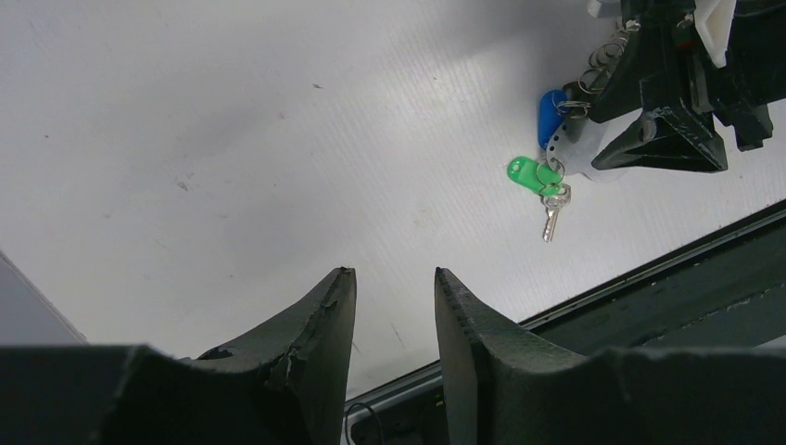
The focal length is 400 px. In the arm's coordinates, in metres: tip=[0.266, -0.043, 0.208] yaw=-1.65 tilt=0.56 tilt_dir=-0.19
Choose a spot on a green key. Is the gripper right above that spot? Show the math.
Green key: at (530, 173)
Where the gripper would land: (381, 174)
Error right in the picture ≈ 0.123 m
Error up in the picture ≈ 0.000 m
Picture right, in the arm's axes = (cos(yaw), sin(yaw)) = (cos(-1.65), sin(-1.65)) = (-0.079, -0.997)
Picture up, in the arm's axes = (-sin(yaw), cos(yaw)) = (0.997, -0.079)
Move = error right × picture right + error up × picture up = 0.123 × (-0.079, -0.997) + 0.000 × (0.997, -0.079) = (-0.010, -0.123) m
Target = tip + move = (0.266, -0.043) + (-0.010, -0.123) = (0.256, -0.166) m
Length of the move = √((-0.010)² + (-0.123)²) = 0.123 m
Lined up (within 0.02 m)? 0.123 ≥ 0.02, so no
